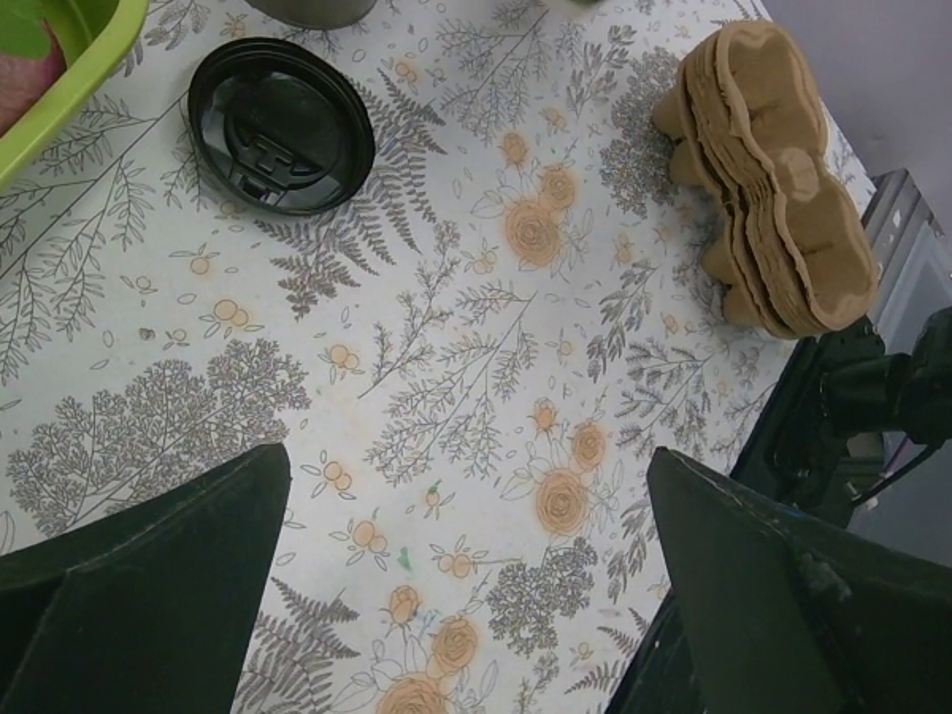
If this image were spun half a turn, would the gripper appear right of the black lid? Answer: no
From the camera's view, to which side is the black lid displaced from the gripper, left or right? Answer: left
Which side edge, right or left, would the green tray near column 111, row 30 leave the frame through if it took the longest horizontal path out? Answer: right
